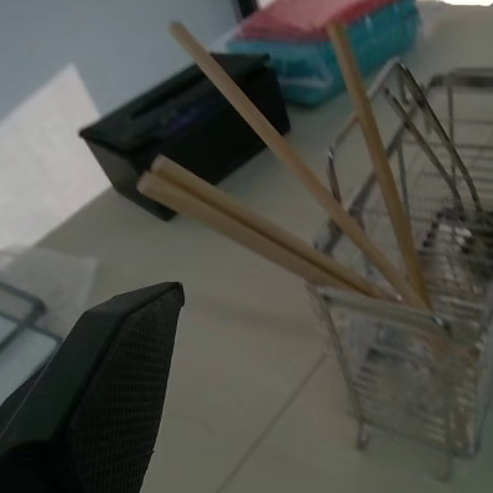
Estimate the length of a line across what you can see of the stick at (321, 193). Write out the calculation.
Real size ≈ 17.5 cm
Opposite edges: (172, 24), (417, 303)
Size in the image = sqrt((417 - 172)^2 + (303 - 24)^2) = 371 px
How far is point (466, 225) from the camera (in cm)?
37.7
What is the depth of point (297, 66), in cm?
59.1
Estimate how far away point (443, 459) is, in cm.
28.6
